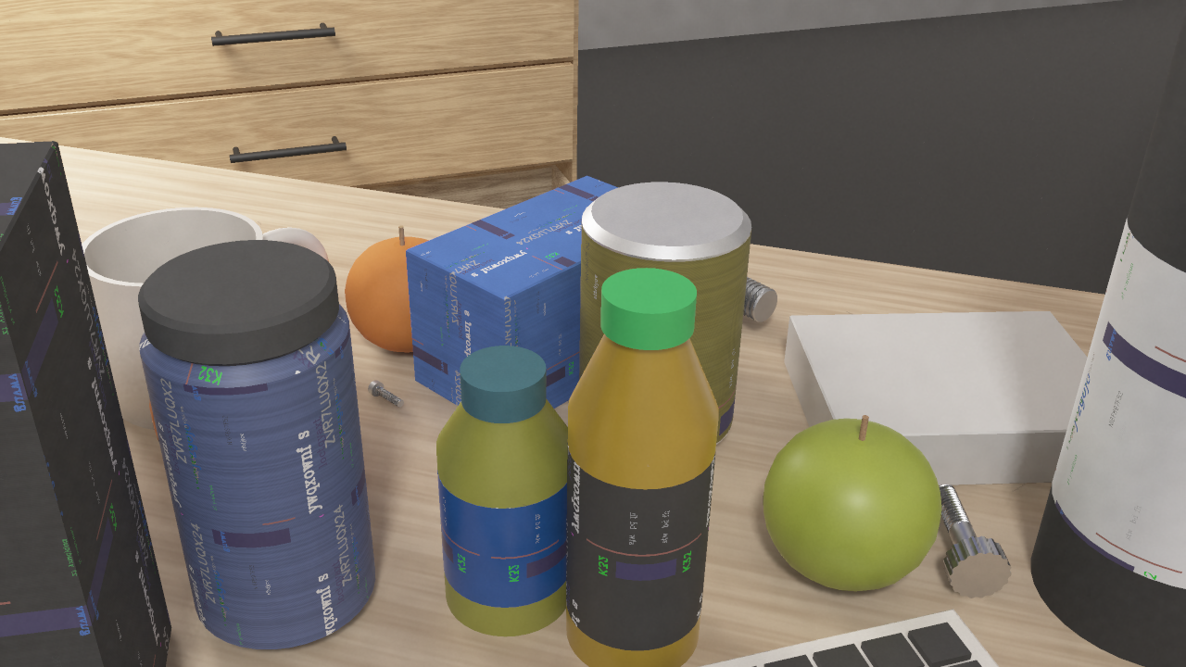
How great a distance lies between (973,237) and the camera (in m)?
2.18

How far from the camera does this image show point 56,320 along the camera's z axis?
0.32 meters

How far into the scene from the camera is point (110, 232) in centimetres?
55.1

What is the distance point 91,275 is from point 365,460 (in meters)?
0.15

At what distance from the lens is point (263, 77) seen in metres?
1.46

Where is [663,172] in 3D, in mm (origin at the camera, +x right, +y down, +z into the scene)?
(149, -339, 2421)

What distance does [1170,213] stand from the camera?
0.36 m

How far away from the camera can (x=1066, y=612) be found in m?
0.44

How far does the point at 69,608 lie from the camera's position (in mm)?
320

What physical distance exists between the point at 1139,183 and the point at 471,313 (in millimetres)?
280

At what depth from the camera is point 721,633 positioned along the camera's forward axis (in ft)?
1.43

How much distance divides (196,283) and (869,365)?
0.31 metres

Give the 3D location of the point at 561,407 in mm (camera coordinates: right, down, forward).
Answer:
(-15, 36, 564)

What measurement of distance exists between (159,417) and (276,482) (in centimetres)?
4.3

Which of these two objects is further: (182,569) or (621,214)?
(621,214)

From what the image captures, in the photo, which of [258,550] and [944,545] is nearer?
[258,550]

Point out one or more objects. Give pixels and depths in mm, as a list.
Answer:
- bolt [379,390]: 564 mm
- box [946,385]: 533 mm

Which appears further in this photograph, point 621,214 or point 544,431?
point 621,214
